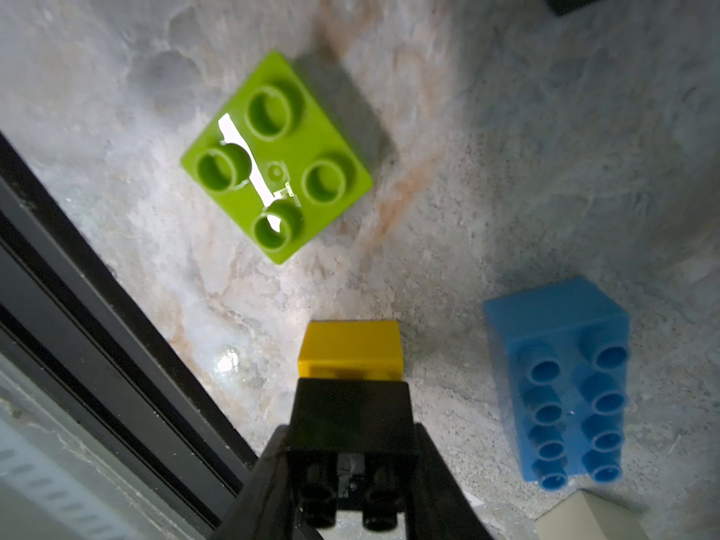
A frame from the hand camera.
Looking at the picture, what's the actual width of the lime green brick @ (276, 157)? 3.0 cm.
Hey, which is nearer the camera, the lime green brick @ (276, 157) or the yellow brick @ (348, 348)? The lime green brick.
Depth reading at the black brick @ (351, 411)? 7.8 cm.
